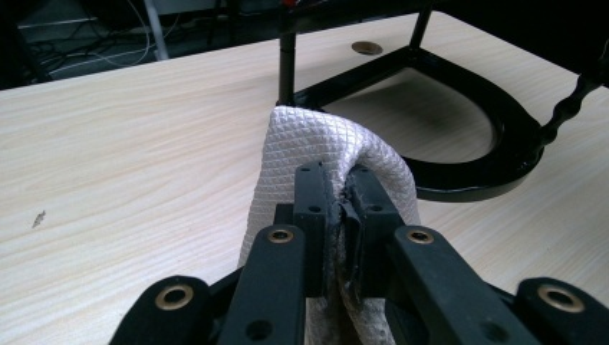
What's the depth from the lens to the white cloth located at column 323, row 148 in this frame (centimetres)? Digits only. 11.0
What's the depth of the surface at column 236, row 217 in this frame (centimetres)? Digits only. 25.7
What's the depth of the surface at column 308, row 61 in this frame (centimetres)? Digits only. 45.0
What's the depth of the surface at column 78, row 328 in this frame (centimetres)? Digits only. 19.4
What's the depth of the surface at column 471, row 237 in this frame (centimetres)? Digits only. 25.7
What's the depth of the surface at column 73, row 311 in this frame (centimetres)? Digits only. 20.0
